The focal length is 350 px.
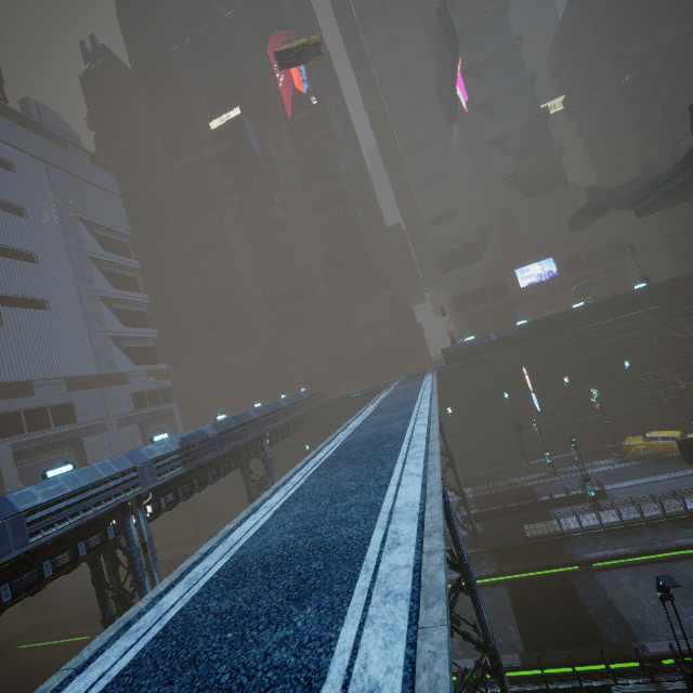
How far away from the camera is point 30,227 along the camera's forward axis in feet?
140

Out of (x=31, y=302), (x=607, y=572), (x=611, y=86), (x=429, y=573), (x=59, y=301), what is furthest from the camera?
(x=611, y=86)

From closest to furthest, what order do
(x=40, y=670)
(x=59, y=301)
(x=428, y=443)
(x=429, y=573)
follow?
(x=429, y=573)
(x=428, y=443)
(x=40, y=670)
(x=59, y=301)

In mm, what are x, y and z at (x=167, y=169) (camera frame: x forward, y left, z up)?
(66188, 34231, 33818)

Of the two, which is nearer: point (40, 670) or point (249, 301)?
point (40, 670)

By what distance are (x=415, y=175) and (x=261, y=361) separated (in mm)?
39558

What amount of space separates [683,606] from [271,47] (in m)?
82.9

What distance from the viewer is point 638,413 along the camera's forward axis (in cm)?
3438

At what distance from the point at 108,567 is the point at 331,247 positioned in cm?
4725

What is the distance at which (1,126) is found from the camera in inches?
1702

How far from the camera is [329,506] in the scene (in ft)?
23.8

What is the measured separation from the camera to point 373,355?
55969 millimetres

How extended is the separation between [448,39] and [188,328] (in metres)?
57.7

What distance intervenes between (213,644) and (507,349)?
38.8 m

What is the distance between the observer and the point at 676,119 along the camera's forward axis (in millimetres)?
43281

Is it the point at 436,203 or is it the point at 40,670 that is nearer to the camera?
the point at 40,670

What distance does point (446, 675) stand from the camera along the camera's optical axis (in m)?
2.76

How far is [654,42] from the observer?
44.1 m

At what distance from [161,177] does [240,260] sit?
78.7 feet

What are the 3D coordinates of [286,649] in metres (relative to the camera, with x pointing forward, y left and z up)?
(3.61, 0.63, -3.15)

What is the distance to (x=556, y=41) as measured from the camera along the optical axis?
56.8 metres

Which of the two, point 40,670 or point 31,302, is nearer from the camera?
point 40,670

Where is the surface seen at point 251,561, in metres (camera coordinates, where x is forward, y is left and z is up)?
(5.84, 1.60, -3.62)
